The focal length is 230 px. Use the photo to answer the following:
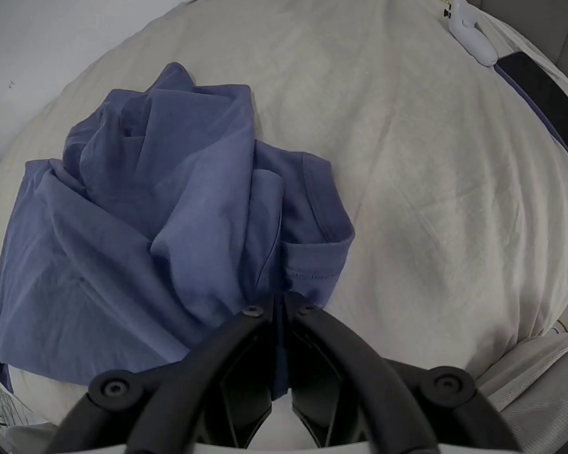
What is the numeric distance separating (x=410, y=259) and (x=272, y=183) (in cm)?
9.6

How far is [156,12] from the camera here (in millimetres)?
549

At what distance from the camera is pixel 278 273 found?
0.129m

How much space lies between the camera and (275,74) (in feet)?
0.642

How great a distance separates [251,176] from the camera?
144mm

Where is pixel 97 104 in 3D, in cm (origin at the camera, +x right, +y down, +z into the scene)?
(-34.4, -21.0, 28.0)

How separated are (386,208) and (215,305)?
119 mm

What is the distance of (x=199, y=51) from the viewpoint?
25.1 centimetres

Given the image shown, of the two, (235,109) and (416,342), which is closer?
(416,342)

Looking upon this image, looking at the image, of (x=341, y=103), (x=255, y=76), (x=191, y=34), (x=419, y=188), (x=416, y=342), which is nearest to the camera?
(x=416, y=342)

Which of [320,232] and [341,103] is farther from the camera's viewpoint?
[341,103]

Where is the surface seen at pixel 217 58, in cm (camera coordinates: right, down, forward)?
(-8.8, -21.5, 23.1)

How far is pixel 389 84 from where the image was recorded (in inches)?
6.40

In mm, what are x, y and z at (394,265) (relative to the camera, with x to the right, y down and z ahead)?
(64, 24, 123)

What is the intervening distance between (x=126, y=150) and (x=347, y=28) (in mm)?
297

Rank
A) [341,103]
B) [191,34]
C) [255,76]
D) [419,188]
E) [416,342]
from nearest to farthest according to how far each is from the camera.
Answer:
1. [416,342]
2. [419,188]
3. [341,103]
4. [255,76]
5. [191,34]

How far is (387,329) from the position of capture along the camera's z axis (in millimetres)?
114

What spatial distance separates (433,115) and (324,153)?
0.102 m

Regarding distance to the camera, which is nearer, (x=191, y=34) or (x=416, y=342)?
(x=416, y=342)

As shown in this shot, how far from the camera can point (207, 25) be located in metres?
0.297

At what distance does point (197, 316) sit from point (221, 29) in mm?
408

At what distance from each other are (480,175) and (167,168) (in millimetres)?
252

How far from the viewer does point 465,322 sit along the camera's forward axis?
103mm
